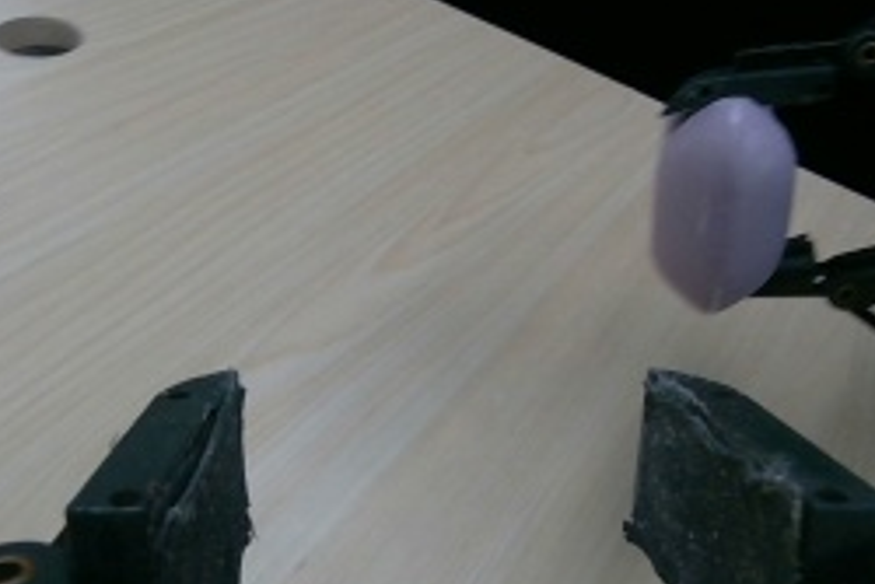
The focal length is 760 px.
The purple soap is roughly 0.031 m across.
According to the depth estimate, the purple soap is 0.183 m from the camera.
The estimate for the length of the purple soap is 0.052 m.
